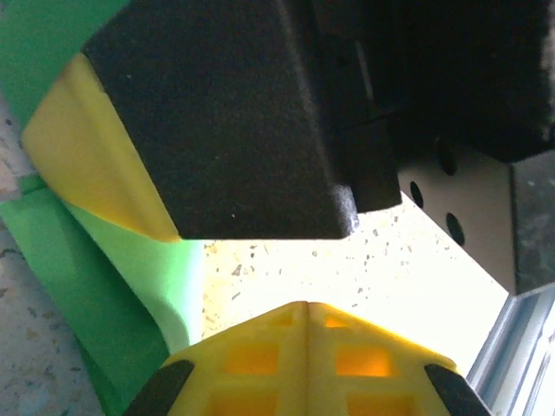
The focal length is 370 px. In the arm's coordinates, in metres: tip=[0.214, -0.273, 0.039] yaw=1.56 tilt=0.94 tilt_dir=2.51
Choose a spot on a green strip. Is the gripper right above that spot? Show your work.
Green strip: at (44, 2)
Where the gripper would land: (249, 314)
Offset right in the image ≈ -0.066 m
Offset up in the image ≈ 0.075 m
Image right, in the arm's axes = (cos(yaw), sin(yaw)) = (cos(1.56), sin(1.56)) = (0.011, 1.000)
Image up, in the arm's axes = (-sin(yaw), cos(yaw)) = (-1.000, 0.011)
Move = offset right × image right + offset up × image up = -0.066 × (0.011, 1.000) + 0.075 × (-1.000, 0.011) = (-0.076, -0.065) m
Target = tip + move = (0.214, -0.273) + (-0.076, -0.065) = (0.138, -0.338) m
Length of the move = √((-0.076)² + (-0.065)²) = 0.100 m
Lined up (within 0.02 m)? 0.100 ≥ 0.02, so no
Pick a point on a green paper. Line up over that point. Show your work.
Green paper: at (120, 339)
Where the gripper would land: (249, 314)
Offset right in the image ≈ -0.038 m
Offset up in the image ≈ -0.004 m
Image right, in the arm's axes = (cos(yaw), sin(yaw)) = (cos(1.56), sin(1.56)) = (0.011, 1.000)
Image up, in the arm's axes = (-sin(yaw), cos(yaw)) = (-1.000, 0.011)
Move = offset right × image right + offset up × image up = -0.038 × (0.011, 1.000) + (-0.004) × (-1.000, 0.011) = (0.004, -0.038) m
Target = tip + move = (0.214, -0.273) + (0.004, -0.038) = (0.218, -0.311) m
Length of the move = √(0.004² + (-0.038)²) = 0.038 m
Already lined up (within 0.02 m)? 0.038 ≥ 0.02, so no
